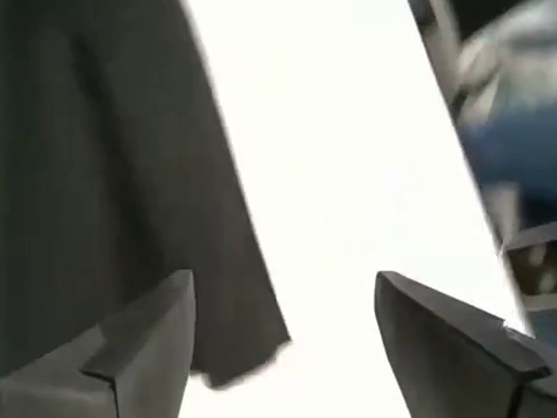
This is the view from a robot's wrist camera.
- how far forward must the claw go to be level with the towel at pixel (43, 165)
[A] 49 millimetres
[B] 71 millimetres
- B
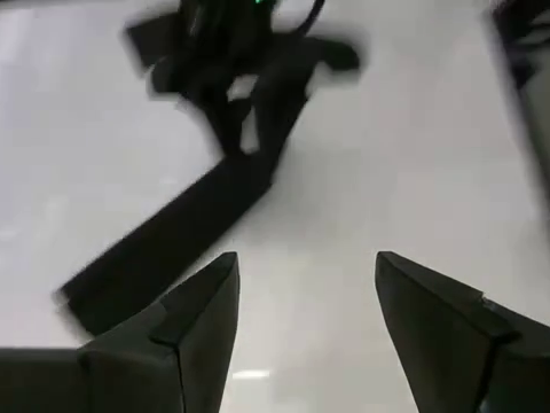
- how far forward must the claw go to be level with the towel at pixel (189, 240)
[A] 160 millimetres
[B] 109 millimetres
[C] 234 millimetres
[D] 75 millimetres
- C
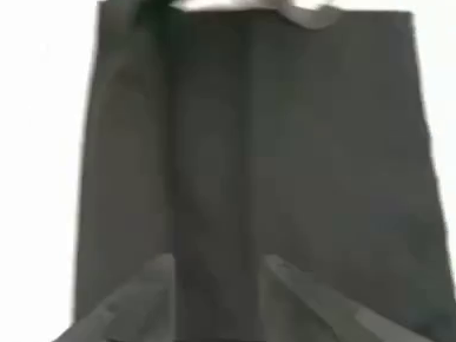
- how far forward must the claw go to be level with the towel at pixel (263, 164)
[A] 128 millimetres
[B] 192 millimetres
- A
